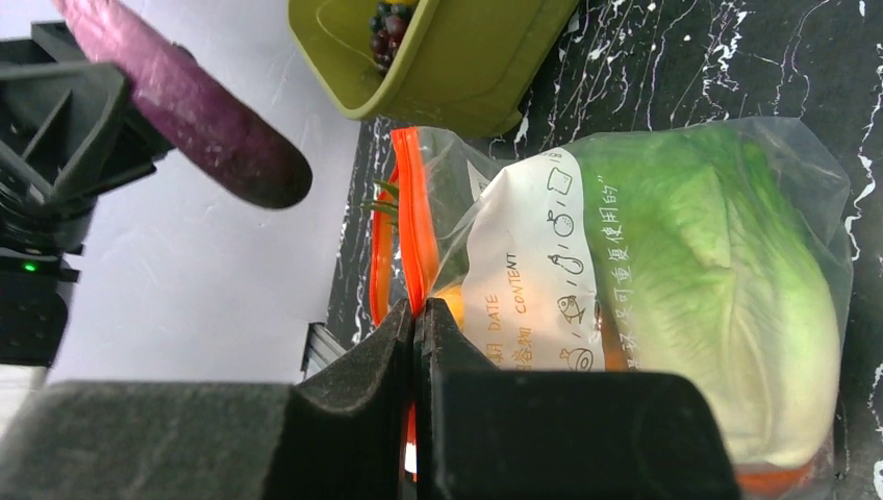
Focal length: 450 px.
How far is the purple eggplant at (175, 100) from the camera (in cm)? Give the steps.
Actual size ≈ 3.8 cm
Endpoints: (154, 126), (203, 69)
Size in the image = √((203 − 154)² + (126 − 69)²) = 75 px
Distance from the camera = focal length × actual size ÷ size in the image = 450 × 3.8 ÷ 75 = 22.8 cm
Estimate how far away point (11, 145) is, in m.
0.232
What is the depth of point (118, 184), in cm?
26.8
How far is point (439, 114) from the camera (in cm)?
42.0
